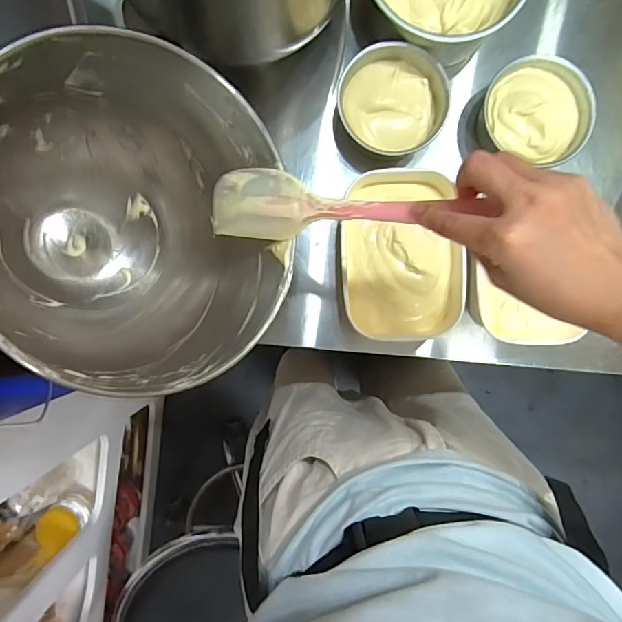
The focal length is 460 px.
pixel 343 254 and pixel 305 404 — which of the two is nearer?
pixel 343 254

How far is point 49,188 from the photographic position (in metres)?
0.429

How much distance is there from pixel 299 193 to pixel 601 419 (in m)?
1.429

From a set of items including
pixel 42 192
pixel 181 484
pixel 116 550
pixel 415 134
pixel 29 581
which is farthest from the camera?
pixel 181 484

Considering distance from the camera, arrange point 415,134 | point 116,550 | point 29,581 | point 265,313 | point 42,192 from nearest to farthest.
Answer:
point 265,313, point 42,192, point 415,134, point 29,581, point 116,550

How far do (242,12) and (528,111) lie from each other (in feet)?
0.939

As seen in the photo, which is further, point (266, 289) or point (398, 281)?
point (398, 281)

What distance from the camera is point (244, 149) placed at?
0.376m

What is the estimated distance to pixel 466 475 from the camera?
1.233 feet

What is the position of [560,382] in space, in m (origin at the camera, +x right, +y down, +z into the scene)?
(0.746, 0.215, 1.388)

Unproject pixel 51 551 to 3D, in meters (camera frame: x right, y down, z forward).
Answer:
(-0.461, 0.427, 0.824)

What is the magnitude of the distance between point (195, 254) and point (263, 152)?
154 millimetres

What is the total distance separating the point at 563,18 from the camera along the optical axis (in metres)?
1.621

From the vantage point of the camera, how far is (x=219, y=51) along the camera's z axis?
1.390ft

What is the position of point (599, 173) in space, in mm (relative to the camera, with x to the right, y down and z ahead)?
(317, -152, 510)

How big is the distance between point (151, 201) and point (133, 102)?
0.111 meters

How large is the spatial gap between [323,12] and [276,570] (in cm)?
47.6

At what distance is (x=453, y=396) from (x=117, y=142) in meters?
0.506

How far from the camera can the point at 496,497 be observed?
364 millimetres

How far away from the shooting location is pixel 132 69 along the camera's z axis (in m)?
0.342

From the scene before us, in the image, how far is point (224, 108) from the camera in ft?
1.149

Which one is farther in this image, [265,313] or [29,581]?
[29,581]

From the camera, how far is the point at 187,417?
1.401 meters
